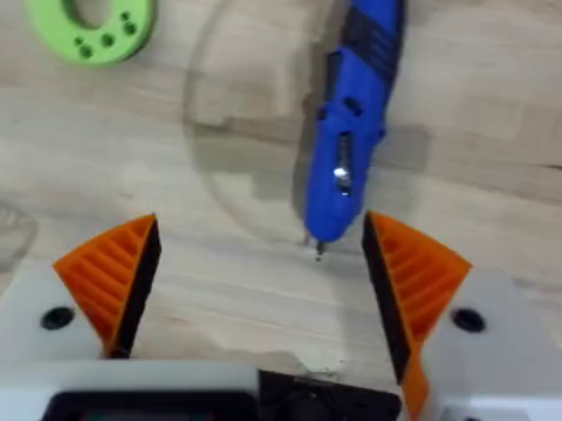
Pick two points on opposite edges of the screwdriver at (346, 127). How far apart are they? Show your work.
Physical span ≈ 5.2 cm
Opposite edges: (315, 121), (383, 134)
Apparent span = √((383 - 315)² + (134 - 121)²) = 69 px
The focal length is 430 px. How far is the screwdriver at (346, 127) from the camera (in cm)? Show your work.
Distance from the camera = focal length · physical span / apparent span = 430 · 5.2 / 69 = 32.4 cm
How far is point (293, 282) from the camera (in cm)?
41.7
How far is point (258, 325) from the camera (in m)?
0.438
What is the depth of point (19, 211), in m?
0.395
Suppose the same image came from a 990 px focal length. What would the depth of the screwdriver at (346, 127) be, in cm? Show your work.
Distance from the camera = focal length · physical span / apparent span = 990 · 5.2 / 69 = 74.6 cm
